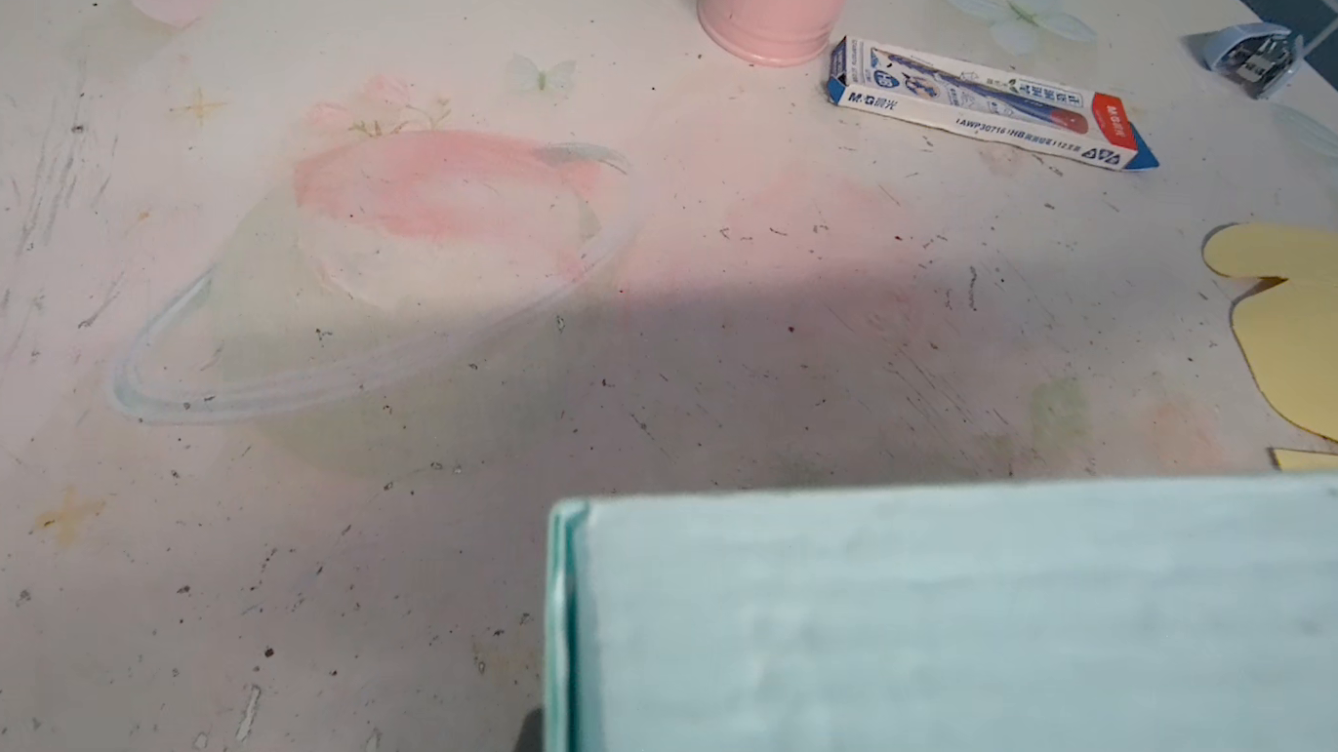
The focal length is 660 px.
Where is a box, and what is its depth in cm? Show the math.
Pixel: (945, 94)
Opposite edges: (830, 68), (1142, 138)
Apparent span = √((1142 - 830)² + (138 - 68)²) = 320 px
Physical span ≈ 19.7 cm
Distance from the camera = focal length × physical span / apparent span = 660 × 19.7 / 320 = 40.6 cm
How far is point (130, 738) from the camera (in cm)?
22.8
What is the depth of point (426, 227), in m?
0.35
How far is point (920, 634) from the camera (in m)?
0.06
